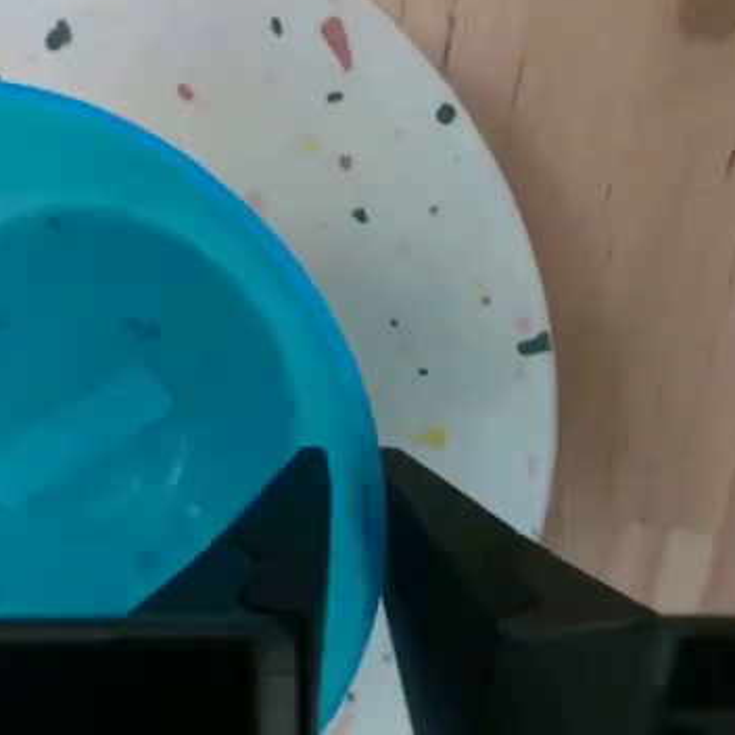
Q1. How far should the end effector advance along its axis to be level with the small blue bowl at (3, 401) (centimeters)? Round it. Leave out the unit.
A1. 3

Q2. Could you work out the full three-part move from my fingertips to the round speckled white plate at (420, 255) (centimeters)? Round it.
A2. right: 1 / up: 3 / forward: 1

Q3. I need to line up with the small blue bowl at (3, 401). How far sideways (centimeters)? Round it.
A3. left: 7

